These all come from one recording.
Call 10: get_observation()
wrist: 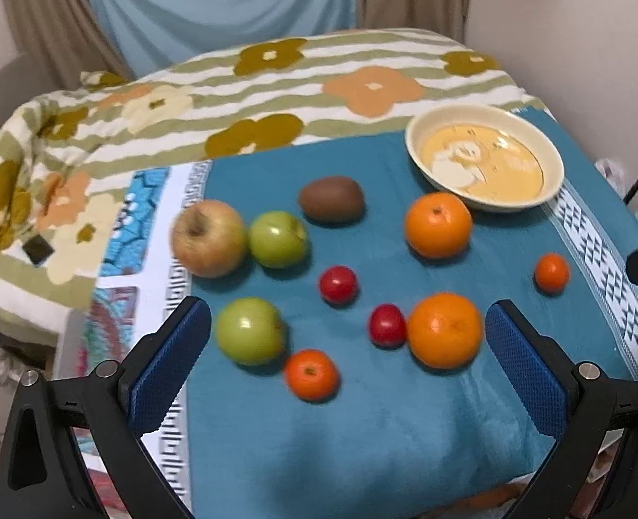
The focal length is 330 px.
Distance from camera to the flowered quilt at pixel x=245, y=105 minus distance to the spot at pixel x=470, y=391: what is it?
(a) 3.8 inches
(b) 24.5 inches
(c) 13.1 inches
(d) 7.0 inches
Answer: b
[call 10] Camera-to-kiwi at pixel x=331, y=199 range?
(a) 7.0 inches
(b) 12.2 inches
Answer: b
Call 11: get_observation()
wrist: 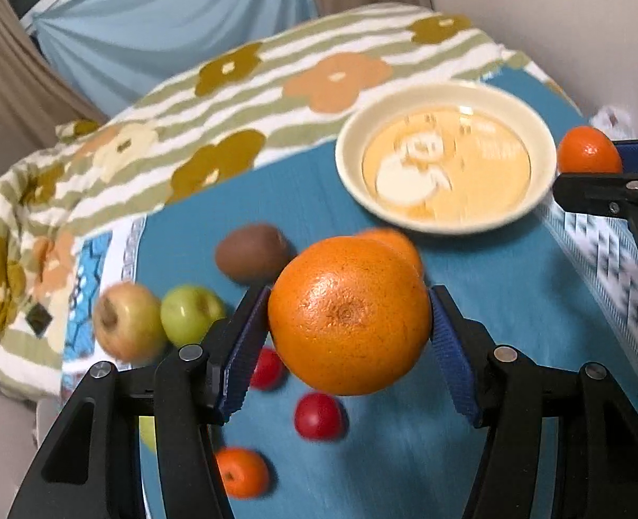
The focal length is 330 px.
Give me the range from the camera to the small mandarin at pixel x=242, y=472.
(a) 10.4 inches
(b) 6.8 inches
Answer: b
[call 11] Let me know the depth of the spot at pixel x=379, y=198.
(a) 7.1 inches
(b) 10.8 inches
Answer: b
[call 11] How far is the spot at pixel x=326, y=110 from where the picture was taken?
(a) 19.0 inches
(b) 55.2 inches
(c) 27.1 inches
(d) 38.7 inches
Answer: c
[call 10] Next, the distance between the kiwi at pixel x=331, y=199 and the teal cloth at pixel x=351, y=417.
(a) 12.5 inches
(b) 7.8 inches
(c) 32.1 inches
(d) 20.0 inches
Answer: b
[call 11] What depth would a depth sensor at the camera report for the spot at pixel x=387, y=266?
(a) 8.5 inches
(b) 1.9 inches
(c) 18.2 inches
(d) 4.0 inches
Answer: d
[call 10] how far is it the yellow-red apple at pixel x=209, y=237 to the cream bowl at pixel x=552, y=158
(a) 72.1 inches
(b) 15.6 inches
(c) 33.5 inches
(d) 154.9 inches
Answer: b
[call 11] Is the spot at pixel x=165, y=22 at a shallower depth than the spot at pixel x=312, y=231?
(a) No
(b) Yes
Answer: a
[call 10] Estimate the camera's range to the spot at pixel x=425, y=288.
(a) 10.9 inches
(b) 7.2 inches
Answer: a
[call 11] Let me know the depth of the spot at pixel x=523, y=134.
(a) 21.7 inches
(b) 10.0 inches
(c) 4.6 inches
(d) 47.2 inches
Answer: b
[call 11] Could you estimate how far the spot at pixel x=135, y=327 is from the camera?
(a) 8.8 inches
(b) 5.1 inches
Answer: a
